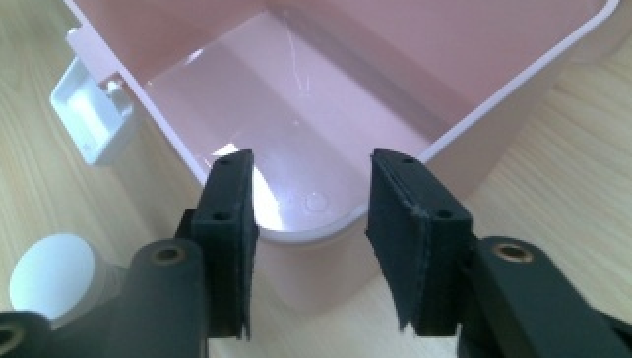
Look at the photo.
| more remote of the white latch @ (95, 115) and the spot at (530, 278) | white latch @ (95, 115) |
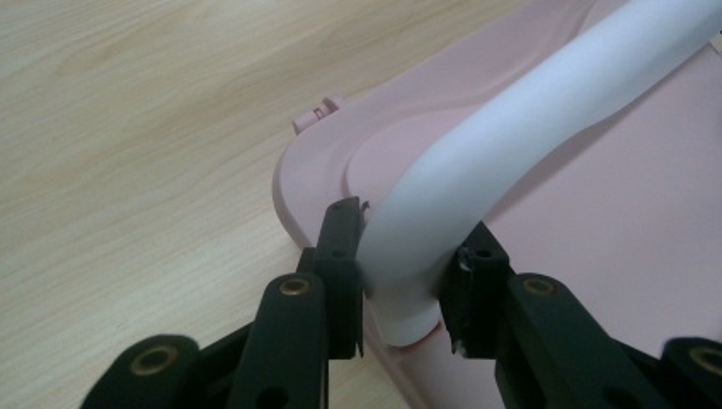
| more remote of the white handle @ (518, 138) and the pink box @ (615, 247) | pink box |
